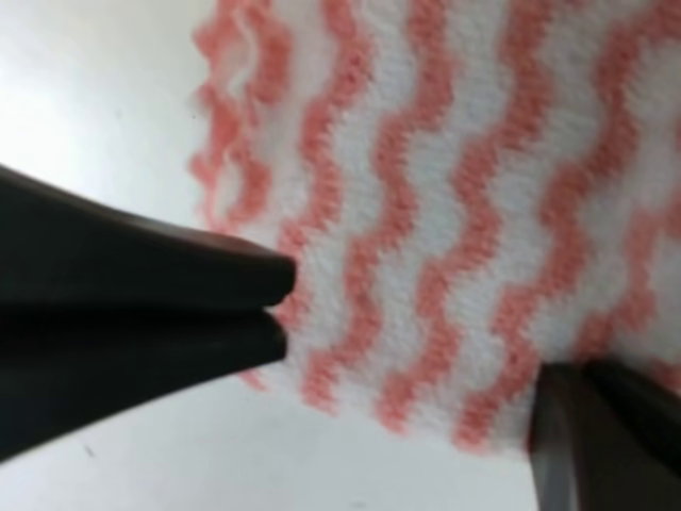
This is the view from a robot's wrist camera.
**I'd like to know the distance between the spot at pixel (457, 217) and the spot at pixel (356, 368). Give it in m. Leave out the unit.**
0.038

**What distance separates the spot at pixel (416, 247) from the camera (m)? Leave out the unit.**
0.125

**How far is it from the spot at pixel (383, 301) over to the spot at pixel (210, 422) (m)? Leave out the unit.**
0.070

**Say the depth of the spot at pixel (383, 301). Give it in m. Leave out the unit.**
0.130

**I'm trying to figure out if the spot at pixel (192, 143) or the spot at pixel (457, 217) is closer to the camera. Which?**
spot at pixel (457, 217)

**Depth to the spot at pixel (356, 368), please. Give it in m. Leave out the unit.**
0.135

